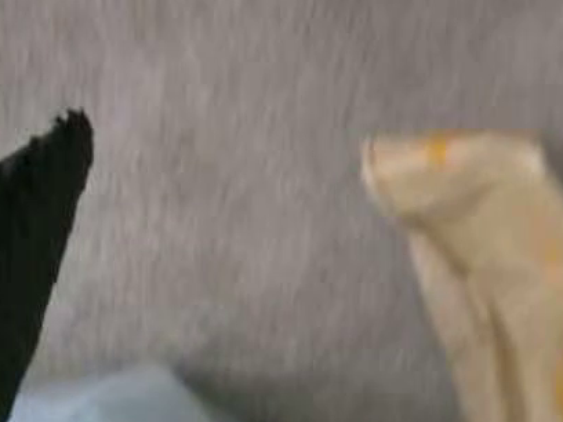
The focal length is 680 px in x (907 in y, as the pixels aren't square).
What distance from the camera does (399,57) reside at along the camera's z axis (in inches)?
13.88

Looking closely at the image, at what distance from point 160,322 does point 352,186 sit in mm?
140

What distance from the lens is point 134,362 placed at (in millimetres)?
434

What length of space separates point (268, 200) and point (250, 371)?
7.5cm

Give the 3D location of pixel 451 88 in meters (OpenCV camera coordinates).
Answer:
(0.088, -0.047, 0.341)

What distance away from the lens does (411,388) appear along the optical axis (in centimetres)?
35.7

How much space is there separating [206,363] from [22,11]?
0.736ft

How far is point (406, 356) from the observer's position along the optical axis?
0.358m

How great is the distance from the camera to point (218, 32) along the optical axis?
1.313 feet

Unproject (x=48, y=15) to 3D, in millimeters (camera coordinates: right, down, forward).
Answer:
(-157, -99, 456)

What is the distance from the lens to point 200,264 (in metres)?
0.410

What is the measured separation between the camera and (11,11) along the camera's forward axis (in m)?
0.471

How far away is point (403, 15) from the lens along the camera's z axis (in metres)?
0.351

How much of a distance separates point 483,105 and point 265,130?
0.124 meters

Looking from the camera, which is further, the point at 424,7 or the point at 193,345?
the point at 193,345
